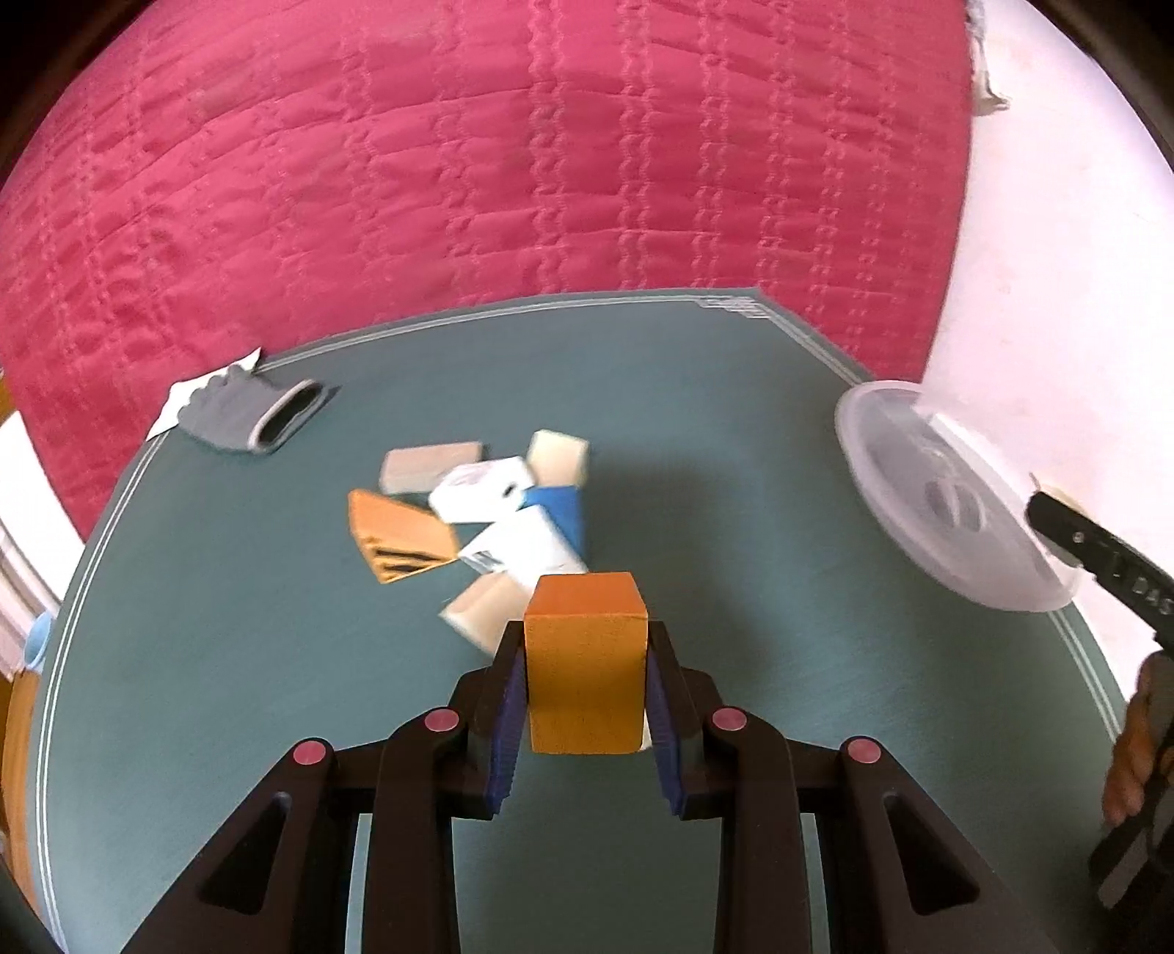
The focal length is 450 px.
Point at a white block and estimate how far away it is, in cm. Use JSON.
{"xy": [486, 492], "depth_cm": 21.2}
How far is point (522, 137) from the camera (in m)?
0.354
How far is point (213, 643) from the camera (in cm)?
17.6
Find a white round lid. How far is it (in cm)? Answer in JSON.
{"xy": [931, 478], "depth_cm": 26.9}
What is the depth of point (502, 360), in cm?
37.3
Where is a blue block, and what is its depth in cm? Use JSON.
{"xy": [560, 501], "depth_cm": 21.1}
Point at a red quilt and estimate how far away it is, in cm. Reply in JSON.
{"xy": [727, 177], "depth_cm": 42.8}
